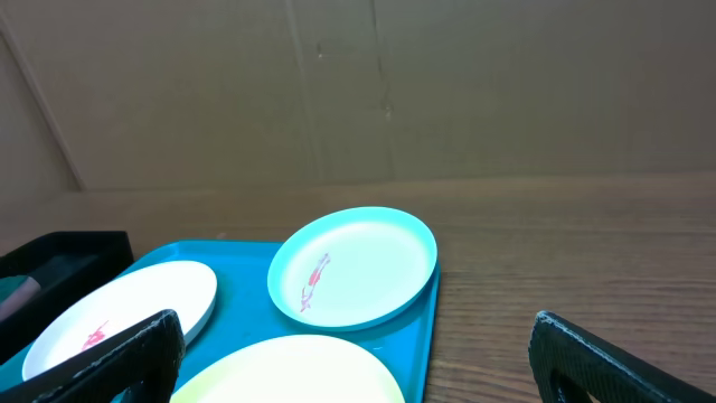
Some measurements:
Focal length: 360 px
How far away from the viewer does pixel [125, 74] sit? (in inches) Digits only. 28.8
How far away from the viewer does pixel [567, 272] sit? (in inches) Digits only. 14.3
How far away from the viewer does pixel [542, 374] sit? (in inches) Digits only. 3.5
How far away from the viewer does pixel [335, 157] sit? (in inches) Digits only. 26.5
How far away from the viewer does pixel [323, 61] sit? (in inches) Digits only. 23.6
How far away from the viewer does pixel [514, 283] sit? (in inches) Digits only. 14.4
